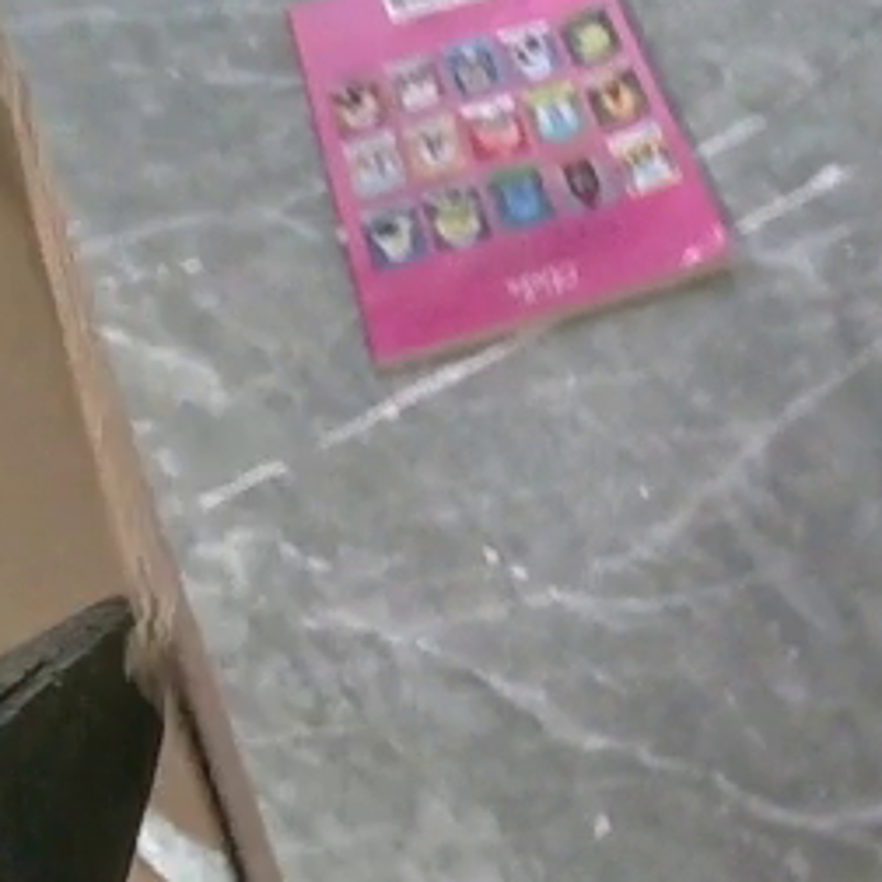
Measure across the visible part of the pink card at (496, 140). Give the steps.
Actual size ~ 12.8 cm
Edges: (335, 191), (659, 89)
Size in the image = sqrt((659 - 335)**2 + (191 - 89)**2) = 340 px
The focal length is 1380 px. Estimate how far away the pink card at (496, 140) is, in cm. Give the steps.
Depth = focal length * actual size / size in the image = 1380 * 12.8 / 340 = 52.0 cm
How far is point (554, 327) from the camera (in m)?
0.475
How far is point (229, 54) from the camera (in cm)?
57.0
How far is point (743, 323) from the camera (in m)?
0.469
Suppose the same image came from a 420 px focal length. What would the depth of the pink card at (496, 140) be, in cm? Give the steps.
Depth = focal length * actual size / size in the image = 420 * 12.8 / 340 = 15.8 cm
